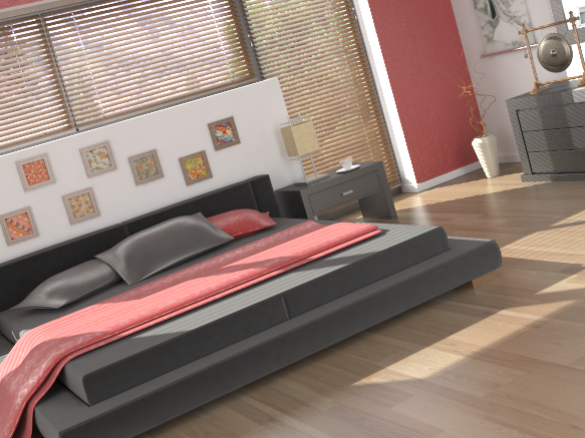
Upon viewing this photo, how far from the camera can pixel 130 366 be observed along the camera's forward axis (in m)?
3.64

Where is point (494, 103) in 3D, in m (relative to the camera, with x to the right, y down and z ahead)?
(1.66, -0.95, 7.23)

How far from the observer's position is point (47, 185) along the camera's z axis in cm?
573

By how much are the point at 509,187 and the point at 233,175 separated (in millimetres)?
1965

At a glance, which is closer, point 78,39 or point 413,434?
point 413,434

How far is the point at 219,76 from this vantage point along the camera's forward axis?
6527 mm

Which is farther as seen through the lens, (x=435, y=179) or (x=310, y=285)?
(x=435, y=179)

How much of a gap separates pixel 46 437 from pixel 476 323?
182cm

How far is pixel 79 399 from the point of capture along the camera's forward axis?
12.4 ft

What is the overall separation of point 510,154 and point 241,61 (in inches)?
92.7

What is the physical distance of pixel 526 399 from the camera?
9.67 feet

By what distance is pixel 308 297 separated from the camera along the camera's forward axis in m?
4.00

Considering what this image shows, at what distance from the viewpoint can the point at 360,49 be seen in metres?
7.09

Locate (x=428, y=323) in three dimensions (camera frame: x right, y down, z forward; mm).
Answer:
(604, 460, 3963)

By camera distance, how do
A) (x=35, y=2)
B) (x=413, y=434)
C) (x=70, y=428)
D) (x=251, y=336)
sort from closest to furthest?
(x=413, y=434) → (x=70, y=428) → (x=251, y=336) → (x=35, y=2)

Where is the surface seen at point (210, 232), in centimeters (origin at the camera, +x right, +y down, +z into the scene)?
(-50, 8, 541)

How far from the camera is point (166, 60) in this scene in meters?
6.34

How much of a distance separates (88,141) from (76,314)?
1630mm

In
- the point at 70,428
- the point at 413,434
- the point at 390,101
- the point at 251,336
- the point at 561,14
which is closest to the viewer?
the point at 413,434

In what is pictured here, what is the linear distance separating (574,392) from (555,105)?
3.38 meters

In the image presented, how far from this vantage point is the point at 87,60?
6156 mm

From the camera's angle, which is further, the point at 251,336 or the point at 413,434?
the point at 251,336

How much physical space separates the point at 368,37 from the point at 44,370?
4.18 metres
